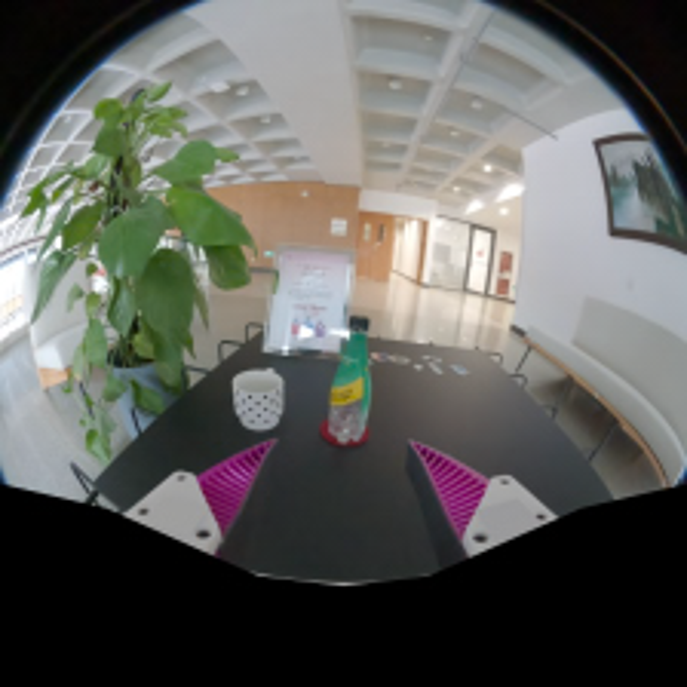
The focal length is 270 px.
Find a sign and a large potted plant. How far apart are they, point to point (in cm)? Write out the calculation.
Sign: pixel (308, 308), depth: about 77.8 cm
Large potted plant: pixel (154, 295), depth: about 48.8 cm
Offset across the image: about 32.3 cm
Depth offset = 77.8 - 48.8 = 29.0 cm
Straight-line distance = sqrt(offset across the image^2 + depth offset^2) = sqrt(32.3^2 + 29.0^2) = 43.4 cm
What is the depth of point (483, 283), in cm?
611.3
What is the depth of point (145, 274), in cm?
46.4
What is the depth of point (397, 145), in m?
4.257
